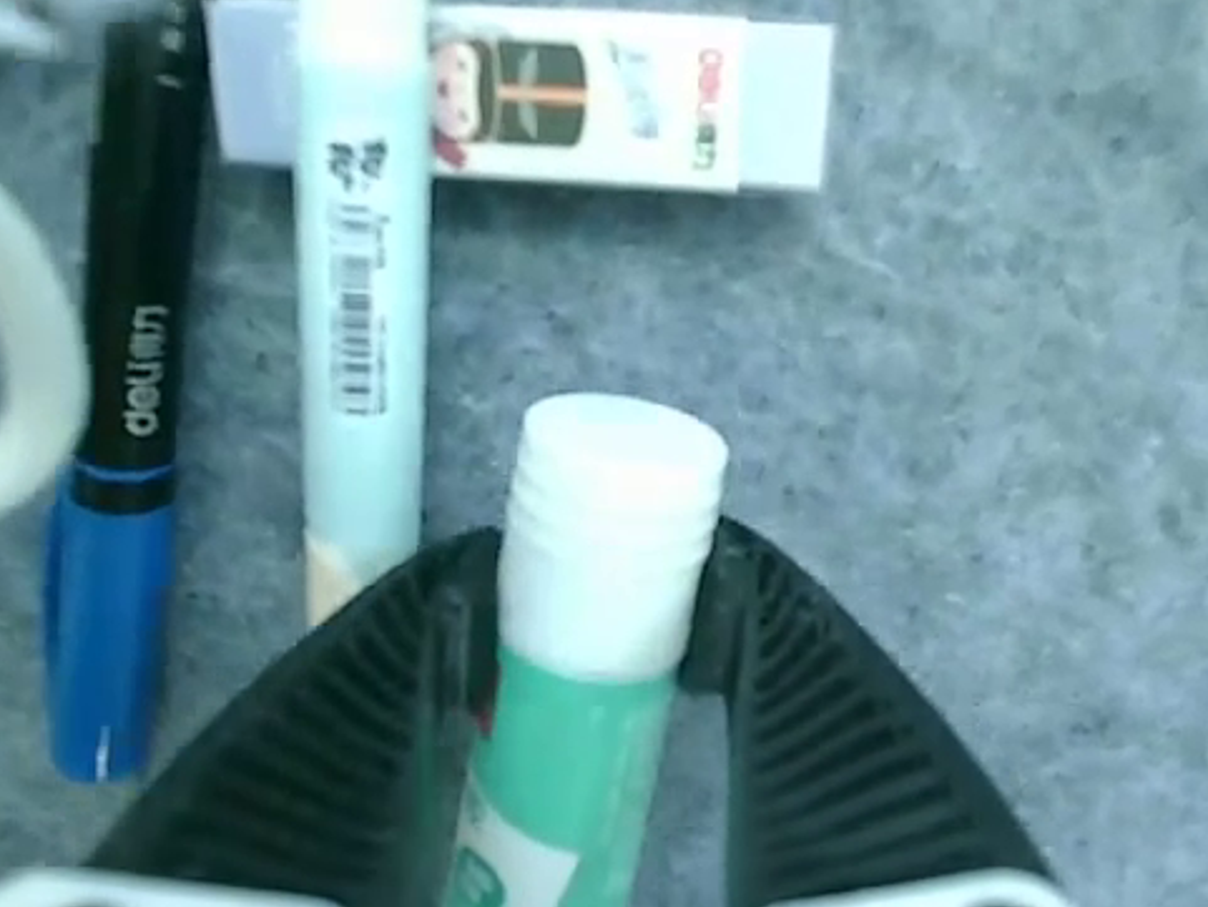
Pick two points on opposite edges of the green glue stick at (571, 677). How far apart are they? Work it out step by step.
True span ≈ 1.8 cm
Edge pixels: (502, 666), (670, 693)
Apparent span = √((670 − 502)² + (693 − 666)²) = 170 px
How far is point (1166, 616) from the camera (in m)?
0.138
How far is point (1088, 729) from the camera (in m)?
0.142
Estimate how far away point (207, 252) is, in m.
0.129
